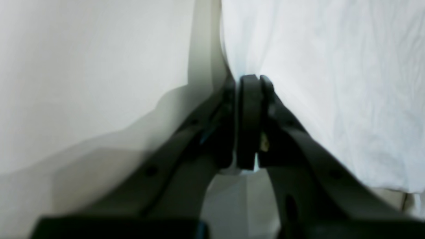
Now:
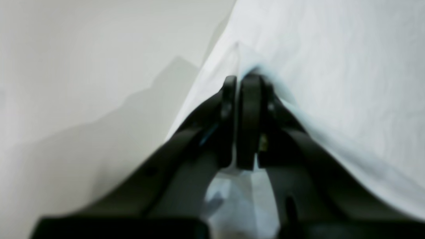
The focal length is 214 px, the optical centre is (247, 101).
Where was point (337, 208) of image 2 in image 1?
on the gripper
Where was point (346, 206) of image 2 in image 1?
on the gripper
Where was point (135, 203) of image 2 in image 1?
on the gripper
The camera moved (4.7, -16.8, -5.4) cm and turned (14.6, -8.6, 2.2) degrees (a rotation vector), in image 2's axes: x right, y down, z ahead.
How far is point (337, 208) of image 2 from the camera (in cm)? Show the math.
Match in image 1: it moves with the camera, so can't triangulate
Depth by eye ≈ 5.2 cm
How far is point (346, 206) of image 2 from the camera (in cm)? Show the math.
Match in image 1: it moves with the camera, so can't triangulate
Depth by eye ≈ 5.2 cm
